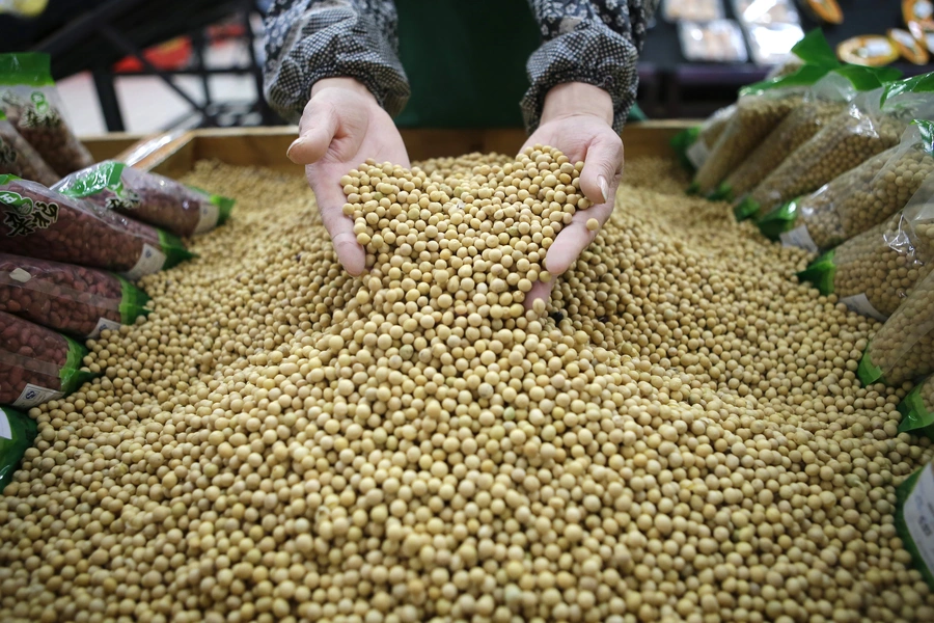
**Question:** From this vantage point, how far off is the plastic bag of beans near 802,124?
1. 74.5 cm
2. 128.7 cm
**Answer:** 1

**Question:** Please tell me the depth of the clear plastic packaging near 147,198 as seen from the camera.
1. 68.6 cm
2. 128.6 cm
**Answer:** 1

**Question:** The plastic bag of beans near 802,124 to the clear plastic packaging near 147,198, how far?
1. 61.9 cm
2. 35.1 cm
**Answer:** 1

